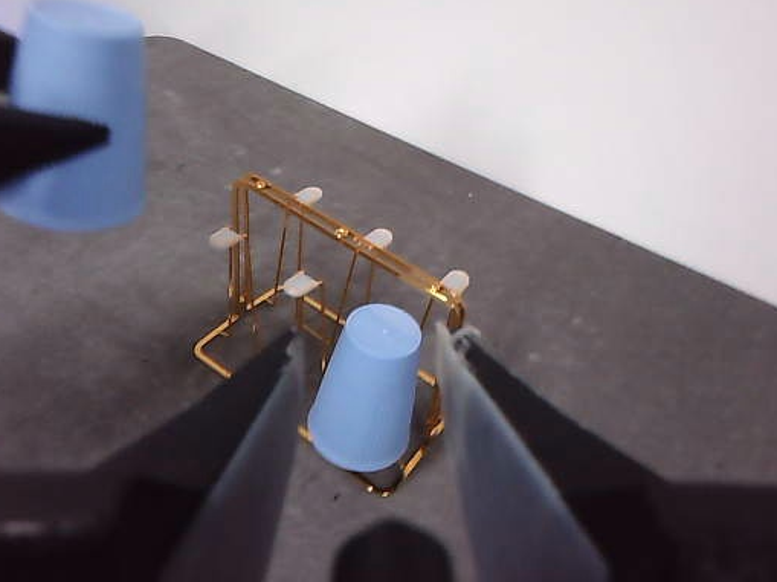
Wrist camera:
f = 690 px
I need to line up with the seated cup at 368,384. How far sideways in metres? -> left by 0.009 metres
Relative to the claw's center line in the wrist camera, how far up or down is the seated cup at 368,384 in metres? -> down by 0.213 metres
Looking at this photo, what's the depth of the seated cup at 368,384 in metres? -> ~0.481 metres
